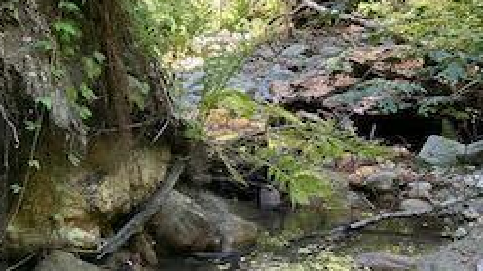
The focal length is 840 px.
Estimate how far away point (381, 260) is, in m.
5.680
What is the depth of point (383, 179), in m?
6.984
